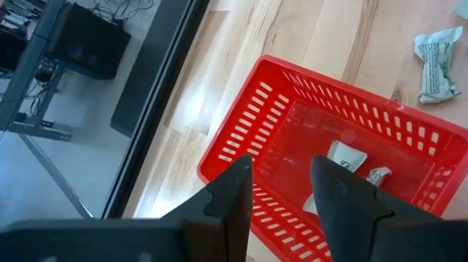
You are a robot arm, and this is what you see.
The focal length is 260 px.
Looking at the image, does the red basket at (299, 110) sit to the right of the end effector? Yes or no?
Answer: Yes.
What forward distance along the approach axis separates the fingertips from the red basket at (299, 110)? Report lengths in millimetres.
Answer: 129
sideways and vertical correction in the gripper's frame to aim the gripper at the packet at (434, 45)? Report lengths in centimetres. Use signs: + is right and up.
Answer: [11.6, 4.3]
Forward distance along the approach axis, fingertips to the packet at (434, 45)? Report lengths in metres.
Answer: 0.096
